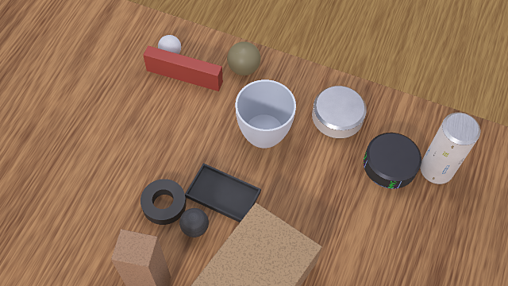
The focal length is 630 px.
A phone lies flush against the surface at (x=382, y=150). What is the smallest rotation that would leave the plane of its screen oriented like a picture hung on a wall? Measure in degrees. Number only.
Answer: 90
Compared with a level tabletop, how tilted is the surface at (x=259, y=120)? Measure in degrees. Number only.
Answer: 1
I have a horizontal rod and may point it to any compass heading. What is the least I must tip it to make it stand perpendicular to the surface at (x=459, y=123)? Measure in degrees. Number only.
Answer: 90
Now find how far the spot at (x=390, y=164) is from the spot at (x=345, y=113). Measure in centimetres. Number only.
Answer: 11
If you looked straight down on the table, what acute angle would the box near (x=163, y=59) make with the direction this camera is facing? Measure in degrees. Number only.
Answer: 73
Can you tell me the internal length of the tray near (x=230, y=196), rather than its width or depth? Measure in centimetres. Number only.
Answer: 9
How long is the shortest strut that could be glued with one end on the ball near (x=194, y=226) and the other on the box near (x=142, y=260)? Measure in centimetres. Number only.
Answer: 6
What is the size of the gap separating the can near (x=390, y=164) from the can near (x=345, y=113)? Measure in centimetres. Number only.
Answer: 3
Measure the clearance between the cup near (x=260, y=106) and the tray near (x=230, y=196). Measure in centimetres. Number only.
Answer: 6
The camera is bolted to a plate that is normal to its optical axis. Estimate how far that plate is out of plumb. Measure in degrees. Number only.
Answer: 61
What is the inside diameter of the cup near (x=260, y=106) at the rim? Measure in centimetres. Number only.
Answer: 9
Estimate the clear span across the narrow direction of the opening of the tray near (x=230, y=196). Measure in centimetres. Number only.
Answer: 5
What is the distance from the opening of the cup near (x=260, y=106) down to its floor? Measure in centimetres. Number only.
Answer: 8
